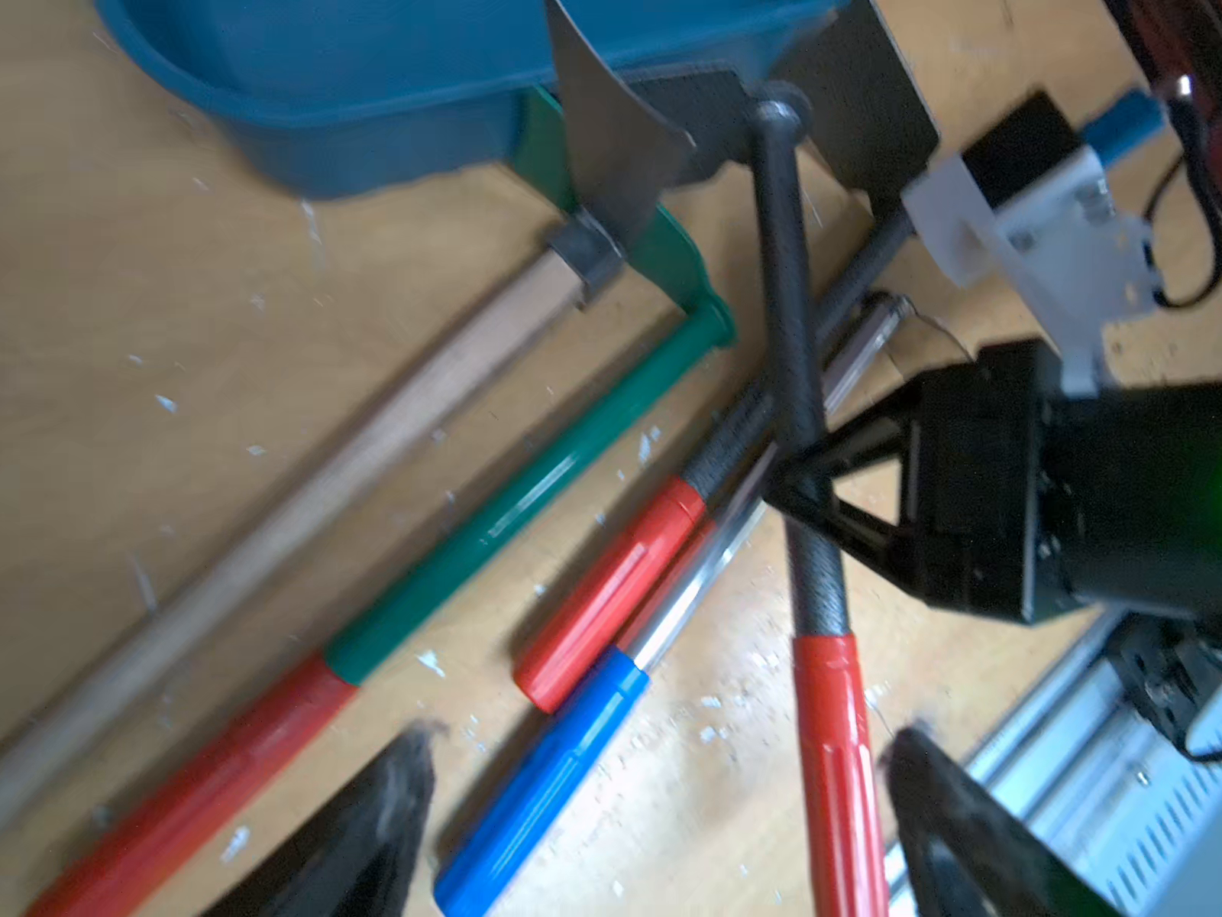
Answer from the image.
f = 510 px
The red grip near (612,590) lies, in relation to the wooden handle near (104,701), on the right side of it in the image.
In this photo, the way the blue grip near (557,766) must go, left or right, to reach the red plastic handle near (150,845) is left.
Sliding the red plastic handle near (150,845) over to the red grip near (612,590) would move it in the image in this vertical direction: up.
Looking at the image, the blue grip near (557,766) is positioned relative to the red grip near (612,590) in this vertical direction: down.
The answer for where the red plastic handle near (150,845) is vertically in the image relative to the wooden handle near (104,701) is down.
